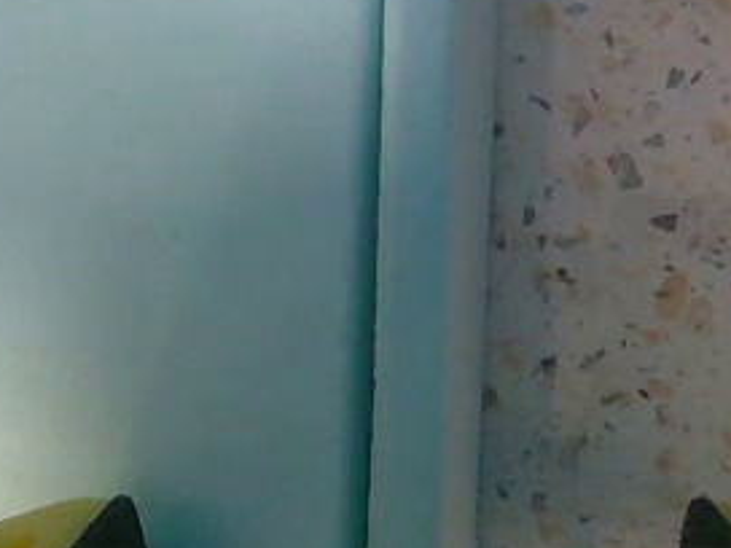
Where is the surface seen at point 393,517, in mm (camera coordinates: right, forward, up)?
(3, 95, -21)

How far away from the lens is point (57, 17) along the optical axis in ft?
0.327

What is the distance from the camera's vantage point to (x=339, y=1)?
9.3cm

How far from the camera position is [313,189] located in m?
0.095

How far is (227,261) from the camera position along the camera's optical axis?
0.097 metres

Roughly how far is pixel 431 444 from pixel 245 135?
0.106 feet

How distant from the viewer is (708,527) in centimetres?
8.7

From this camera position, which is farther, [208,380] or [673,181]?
[673,181]

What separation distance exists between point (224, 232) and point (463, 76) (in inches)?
1.04

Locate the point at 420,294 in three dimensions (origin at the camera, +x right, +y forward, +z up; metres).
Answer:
(0.005, 0.093, -0.002)

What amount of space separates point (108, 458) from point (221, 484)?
0.011 metres

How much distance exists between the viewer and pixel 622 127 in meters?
0.126

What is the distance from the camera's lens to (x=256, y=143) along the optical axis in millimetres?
96

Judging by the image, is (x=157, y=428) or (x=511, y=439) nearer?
(x=157, y=428)

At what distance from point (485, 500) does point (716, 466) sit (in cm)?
2.8

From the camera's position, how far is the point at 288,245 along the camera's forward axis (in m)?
0.096

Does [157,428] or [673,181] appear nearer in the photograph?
[157,428]

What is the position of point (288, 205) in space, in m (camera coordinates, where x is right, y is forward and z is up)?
(-0.007, 0.095, 0.006)

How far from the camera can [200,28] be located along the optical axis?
0.097 meters

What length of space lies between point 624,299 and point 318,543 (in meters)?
0.050
